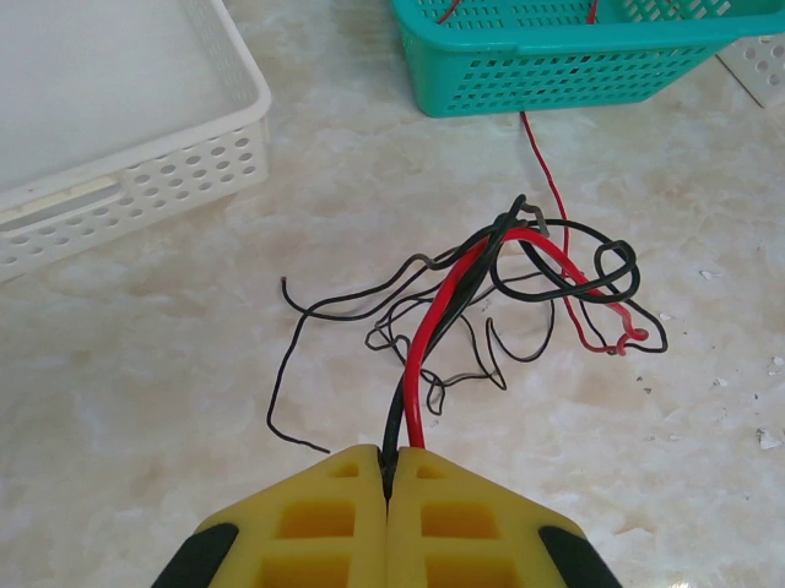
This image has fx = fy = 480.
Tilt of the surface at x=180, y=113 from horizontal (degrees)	3
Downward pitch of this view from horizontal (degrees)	69
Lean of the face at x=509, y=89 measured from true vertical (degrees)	16
